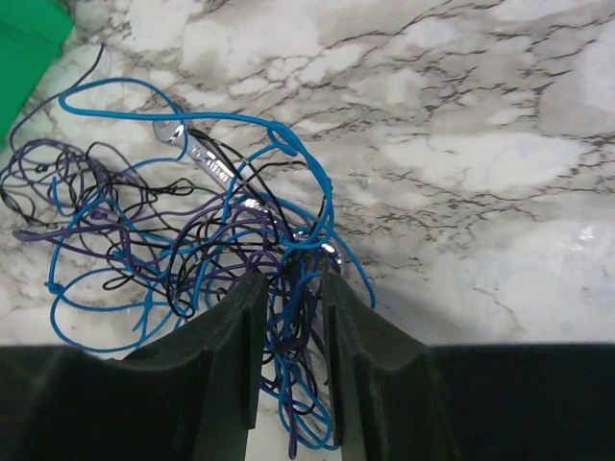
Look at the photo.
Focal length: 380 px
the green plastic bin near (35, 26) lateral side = left
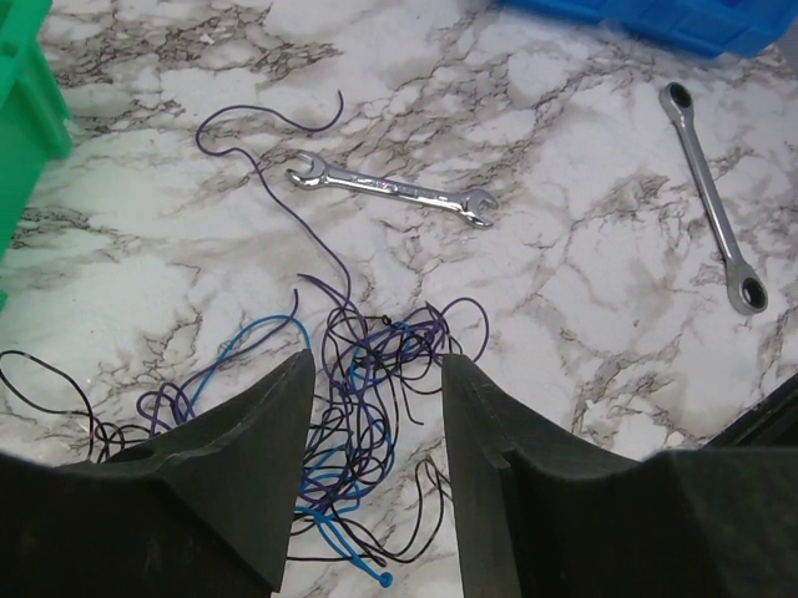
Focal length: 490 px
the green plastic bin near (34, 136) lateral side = left
